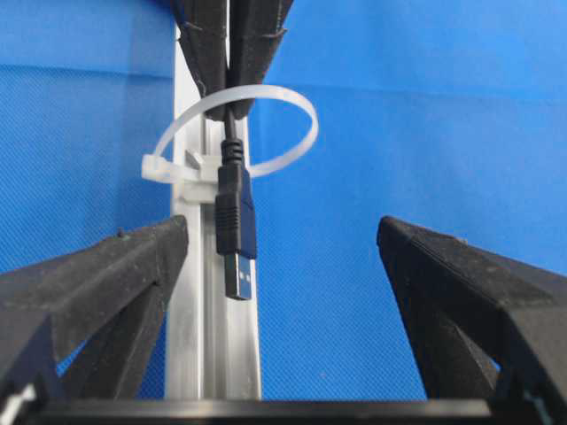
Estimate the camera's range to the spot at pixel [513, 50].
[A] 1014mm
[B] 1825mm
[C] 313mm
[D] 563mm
[C] 313mm
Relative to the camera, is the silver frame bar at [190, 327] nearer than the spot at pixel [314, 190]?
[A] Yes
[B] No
[A] Yes
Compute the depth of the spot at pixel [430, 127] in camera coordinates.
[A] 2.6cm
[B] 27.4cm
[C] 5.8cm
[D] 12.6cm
[B] 27.4cm
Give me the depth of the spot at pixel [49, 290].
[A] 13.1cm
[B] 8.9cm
[B] 8.9cm
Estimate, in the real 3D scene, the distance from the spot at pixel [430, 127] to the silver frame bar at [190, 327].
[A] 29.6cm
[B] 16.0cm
[B] 16.0cm
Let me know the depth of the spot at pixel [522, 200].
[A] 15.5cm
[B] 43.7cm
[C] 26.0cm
[C] 26.0cm
